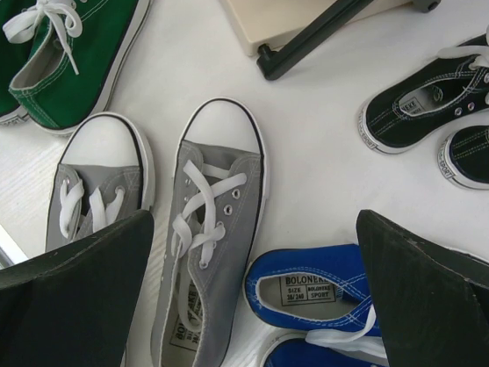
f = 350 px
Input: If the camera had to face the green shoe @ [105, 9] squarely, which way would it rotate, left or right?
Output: Left
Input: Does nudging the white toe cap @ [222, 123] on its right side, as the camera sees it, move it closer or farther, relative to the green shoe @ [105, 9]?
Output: Closer
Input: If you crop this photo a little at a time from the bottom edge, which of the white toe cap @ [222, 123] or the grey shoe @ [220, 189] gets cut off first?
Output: The grey shoe
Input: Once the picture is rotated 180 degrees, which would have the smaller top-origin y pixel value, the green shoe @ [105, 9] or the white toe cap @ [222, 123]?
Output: The white toe cap
